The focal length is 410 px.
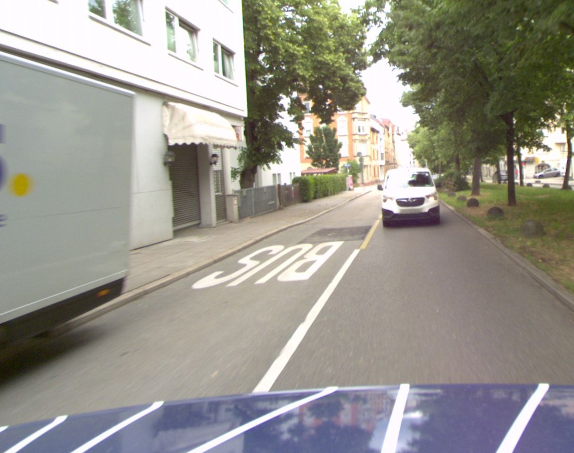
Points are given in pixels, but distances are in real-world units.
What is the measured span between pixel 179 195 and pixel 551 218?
456 inches

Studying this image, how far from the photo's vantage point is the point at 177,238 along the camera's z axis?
13538 millimetres

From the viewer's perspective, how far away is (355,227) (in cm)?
1387

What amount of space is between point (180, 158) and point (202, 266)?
19.7ft

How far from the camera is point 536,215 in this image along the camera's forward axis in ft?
33.5

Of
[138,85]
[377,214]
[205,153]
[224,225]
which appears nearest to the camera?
[138,85]

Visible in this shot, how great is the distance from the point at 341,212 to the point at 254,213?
4132 mm

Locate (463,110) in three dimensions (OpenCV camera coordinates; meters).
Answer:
(5.86, -3.88, 12.65)

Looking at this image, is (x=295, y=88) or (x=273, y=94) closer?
(x=273, y=94)

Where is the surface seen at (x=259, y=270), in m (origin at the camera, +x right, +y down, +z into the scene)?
(-0.44, 0.85, 8.76)

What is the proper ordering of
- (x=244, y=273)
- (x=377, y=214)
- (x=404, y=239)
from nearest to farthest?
(x=244, y=273) < (x=404, y=239) < (x=377, y=214)

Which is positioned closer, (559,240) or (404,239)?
(559,240)

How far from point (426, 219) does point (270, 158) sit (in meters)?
12.3

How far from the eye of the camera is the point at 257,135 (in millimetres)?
22912

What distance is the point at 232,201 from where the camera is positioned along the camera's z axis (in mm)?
16437

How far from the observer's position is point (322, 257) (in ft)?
30.2

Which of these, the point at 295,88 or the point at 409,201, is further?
the point at 295,88

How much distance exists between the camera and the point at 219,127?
13224mm

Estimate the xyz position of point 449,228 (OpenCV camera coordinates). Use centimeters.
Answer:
(462, 12, 1122)

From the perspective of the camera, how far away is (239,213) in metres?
17.5

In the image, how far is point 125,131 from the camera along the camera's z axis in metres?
5.26

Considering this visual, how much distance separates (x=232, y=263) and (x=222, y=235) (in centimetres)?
368

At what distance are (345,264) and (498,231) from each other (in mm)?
4155
